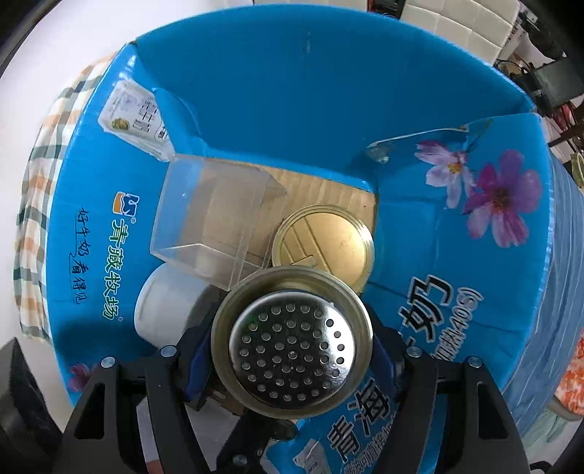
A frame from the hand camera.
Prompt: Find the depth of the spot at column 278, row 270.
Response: approx. 9.0 cm

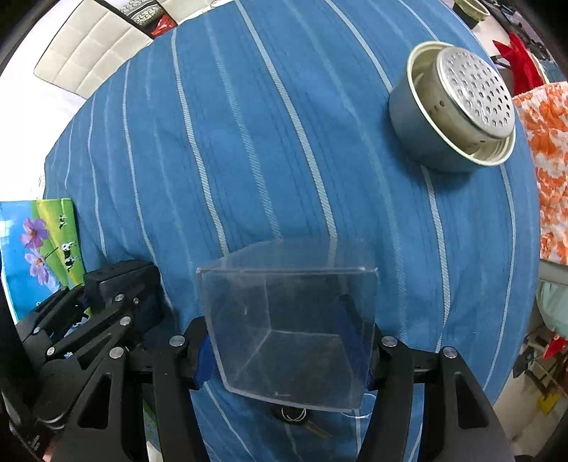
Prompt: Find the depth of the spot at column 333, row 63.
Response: approx. 10.1 cm

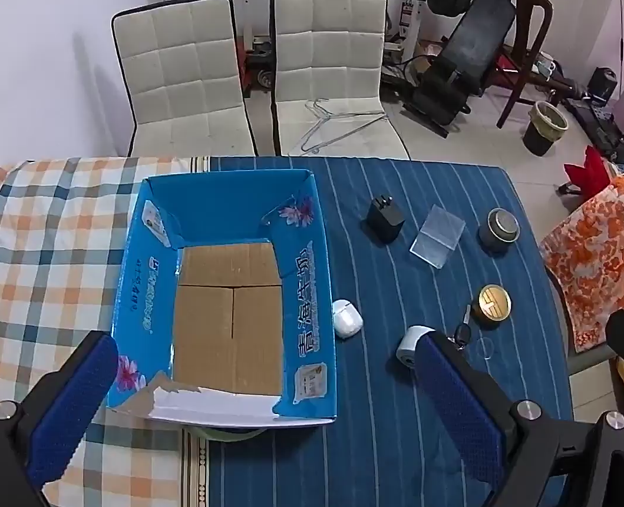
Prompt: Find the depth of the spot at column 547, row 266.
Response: approx. 93.1 cm

